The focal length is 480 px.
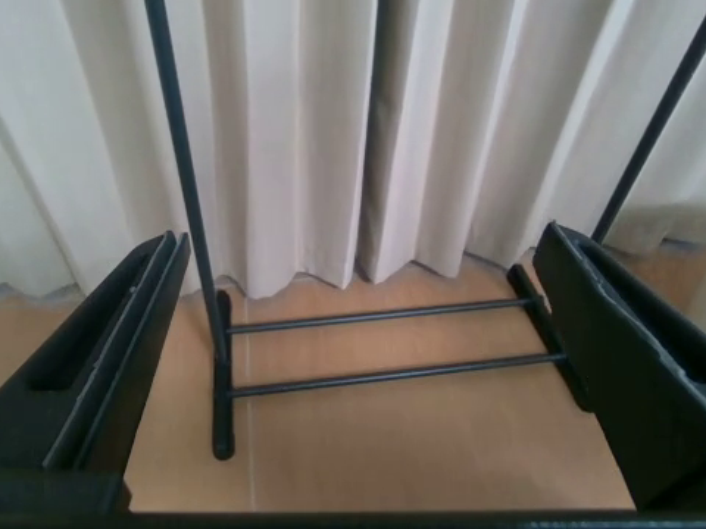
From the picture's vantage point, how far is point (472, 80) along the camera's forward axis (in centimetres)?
89.0

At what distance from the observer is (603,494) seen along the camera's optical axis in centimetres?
89.3

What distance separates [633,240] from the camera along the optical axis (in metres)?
1.310

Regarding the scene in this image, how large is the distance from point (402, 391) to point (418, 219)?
39.7cm

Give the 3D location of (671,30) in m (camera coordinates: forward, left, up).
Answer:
(0.914, -0.583, 0.431)

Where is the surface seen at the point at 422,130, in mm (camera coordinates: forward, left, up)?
(951, -134, 263)

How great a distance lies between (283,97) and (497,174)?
0.529 m

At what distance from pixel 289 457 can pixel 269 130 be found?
60.7cm

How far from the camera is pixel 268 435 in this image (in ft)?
3.009

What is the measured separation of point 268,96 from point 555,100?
1.828 feet

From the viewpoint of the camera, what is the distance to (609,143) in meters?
1.087

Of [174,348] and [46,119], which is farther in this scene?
[174,348]

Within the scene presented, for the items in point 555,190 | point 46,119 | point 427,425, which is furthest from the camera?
point 555,190

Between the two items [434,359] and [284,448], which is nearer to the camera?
[284,448]

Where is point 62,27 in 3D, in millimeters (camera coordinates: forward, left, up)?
(713, 449, 367)

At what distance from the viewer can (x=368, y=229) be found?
108.8cm

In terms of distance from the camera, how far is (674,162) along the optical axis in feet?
3.760

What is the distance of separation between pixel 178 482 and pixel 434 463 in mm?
466

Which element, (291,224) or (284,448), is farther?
(291,224)

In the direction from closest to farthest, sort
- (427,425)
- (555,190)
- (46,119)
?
1. (46,119)
2. (427,425)
3. (555,190)

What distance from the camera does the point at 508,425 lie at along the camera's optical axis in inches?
38.59

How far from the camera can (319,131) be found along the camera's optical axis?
3.030 ft

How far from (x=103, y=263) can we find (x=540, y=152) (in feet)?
3.216
